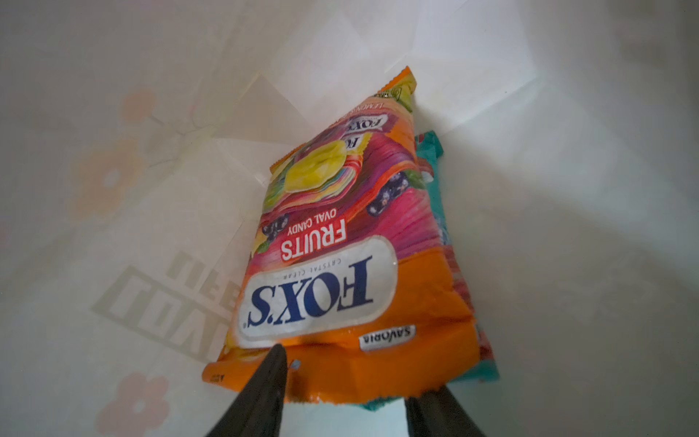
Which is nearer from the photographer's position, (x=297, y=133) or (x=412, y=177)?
(x=412, y=177)

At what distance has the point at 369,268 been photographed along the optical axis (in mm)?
106

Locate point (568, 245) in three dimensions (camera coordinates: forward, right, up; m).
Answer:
(0.121, 0.111, -0.013)

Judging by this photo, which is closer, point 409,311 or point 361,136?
point 409,311

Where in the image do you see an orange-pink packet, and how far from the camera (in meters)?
[333, 265], 0.119 meters

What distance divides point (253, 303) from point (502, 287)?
0.459 ft

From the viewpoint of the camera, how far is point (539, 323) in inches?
4.81

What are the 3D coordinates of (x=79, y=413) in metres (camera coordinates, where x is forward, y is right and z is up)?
(0.100, -0.109, -0.075)

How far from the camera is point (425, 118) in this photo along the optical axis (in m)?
0.177

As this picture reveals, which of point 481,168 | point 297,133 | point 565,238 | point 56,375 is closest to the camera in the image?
point 56,375

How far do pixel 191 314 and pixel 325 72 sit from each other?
0.158m

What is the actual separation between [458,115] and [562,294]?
0.371 ft

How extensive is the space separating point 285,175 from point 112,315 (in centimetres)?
11.5

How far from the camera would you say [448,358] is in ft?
0.244

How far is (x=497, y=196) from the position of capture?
144 millimetres

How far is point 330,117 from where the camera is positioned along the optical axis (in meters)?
0.178

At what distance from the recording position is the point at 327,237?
12.8 centimetres

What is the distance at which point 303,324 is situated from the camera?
11.5cm
